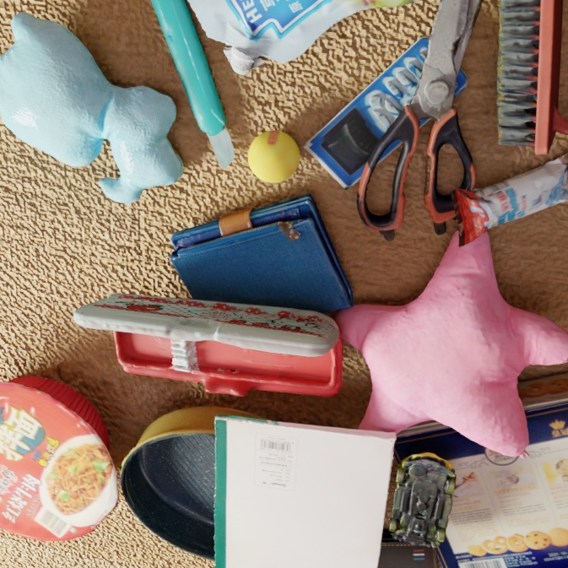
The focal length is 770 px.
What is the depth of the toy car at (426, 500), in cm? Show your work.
Endpoints: (429, 452), (415, 545)
Actual span ≈ 8.0 cm
Span in the image = √((429 - 415)² + (545 - 452)²) = 94 px
Depth = focal length · actual span / span in the image = 770 · 8.0 / 94 = 65.5 cm
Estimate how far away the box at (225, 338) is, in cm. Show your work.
Endpoints: (73, 320), (342, 344)
Actual span ≈ 22.0 cm
Span in the image = √((342 - 73)² + (344 - 320)²) = 270 px
Depth = focal length · actual span / span in the image = 770 · 22.0 / 270 = 62.7 cm
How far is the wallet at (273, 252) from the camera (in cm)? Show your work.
Endpoints: (170, 262), (340, 263)
Actual span ≈ 14.2 cm
Span in the image = √((340 - 170)² + (263 - 262)²) = 170 px
Depth = focal length · actual span / span in the image = 770 · 14.2 / 170 = 64.3 cm
